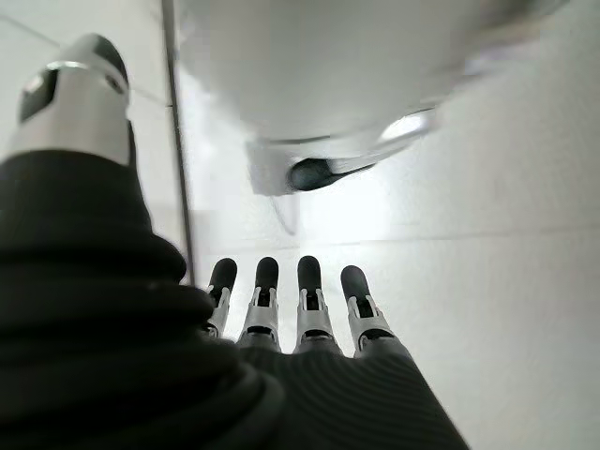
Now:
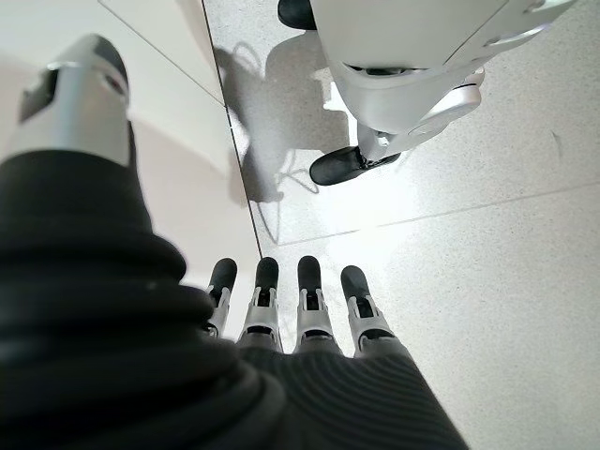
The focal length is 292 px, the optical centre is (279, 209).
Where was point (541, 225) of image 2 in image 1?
[480, 265]
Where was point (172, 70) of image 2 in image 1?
hidden
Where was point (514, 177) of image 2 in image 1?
[457, 214]
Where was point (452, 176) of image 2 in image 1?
[396, 206]
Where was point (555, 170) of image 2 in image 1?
[499, 211]
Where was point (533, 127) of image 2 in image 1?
[481, 165]
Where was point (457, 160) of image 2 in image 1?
[402, 191]
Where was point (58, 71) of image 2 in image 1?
on the gripper
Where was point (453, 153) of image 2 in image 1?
[399, 183]
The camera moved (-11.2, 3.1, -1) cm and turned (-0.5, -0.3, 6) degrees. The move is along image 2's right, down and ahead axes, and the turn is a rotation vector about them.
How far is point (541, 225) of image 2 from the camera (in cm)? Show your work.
Match in image 1: (480, 265)
Lens distortion: too large to triangulate
Depth ≈ 59.3 cm
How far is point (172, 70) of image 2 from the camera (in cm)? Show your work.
Match in image 1: hidden, so can't triangulate
Depth ≈ 36.0 cm
